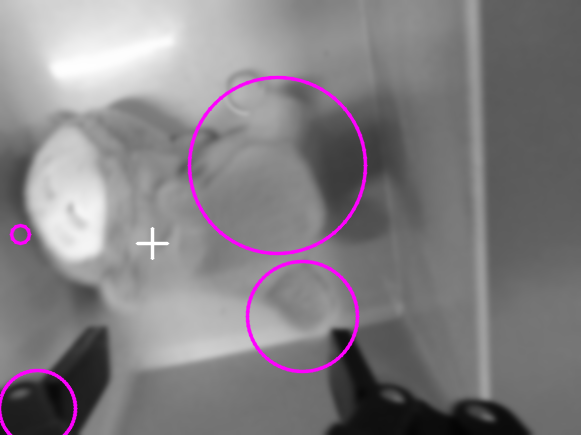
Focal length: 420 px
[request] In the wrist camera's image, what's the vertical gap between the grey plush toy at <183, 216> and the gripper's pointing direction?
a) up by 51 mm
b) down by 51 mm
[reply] a) up by 51 mm
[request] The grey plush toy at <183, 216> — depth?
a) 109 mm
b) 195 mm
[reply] b) 195 mm
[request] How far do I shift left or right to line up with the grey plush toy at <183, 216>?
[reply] Left by 19 mm
